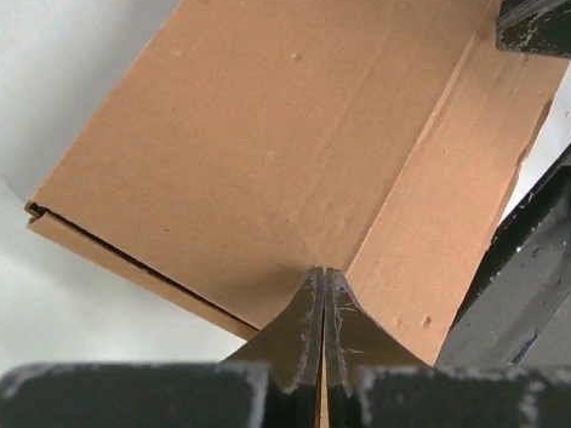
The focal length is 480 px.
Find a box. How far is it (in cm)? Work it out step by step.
Location: (323, 110)
Edge pixels: (157, 34), (500, 209)
Size in the image = sqrt((500 - 157)^2 + (209 - 34)^2) = 385 px
Physical size ≈ 14.1 cm
Distance from the camera = focal length * physical size / size in the image = 480 * 14.1 / 385 = 17.6 cm
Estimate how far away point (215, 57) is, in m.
0.150
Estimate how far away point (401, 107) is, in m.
0.172
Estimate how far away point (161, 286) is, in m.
0.143
